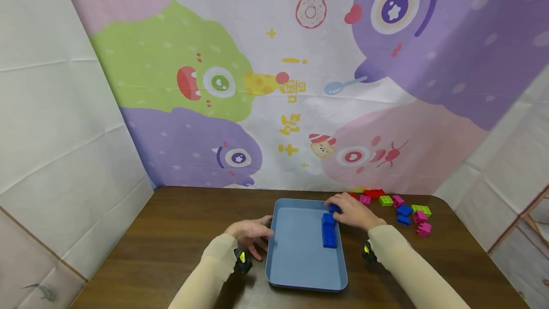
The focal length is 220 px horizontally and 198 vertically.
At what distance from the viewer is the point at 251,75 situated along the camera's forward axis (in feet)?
1.565

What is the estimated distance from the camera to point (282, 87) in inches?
19.41

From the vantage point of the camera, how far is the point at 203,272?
39.9 centimetres

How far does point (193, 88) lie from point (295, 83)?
0.245 metres

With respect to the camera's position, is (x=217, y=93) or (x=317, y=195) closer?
(x=217, y=93)

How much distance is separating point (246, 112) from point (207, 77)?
0.412 ft

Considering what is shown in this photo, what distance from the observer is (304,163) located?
25.57 inches

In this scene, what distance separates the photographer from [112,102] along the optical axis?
0.530 m

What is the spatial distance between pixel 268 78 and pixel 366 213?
432 mm

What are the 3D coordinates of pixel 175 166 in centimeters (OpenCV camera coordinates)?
(-33.5, 4.3, 71.1)

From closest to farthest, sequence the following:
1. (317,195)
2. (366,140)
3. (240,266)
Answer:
(240,266) < (366,140) < (317,195)

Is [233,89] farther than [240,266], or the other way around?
[233,89]

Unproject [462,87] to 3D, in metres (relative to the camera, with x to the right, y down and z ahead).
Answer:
(0.417, -0.170, 0.485)

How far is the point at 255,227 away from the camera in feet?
1.698

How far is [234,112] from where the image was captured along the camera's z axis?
21.92 inches

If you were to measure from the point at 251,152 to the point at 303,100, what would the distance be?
0.789 feet

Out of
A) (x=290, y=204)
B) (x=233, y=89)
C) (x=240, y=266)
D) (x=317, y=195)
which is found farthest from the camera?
(x=317, y=195)

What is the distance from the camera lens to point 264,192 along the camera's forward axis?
0.785 meters

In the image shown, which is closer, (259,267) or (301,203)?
(259,267)

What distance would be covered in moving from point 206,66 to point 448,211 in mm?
850

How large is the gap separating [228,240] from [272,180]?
11.91 inches

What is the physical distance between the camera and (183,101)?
1.798ft

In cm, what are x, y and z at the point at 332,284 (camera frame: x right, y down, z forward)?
(13.1, 33.2, 50.1)
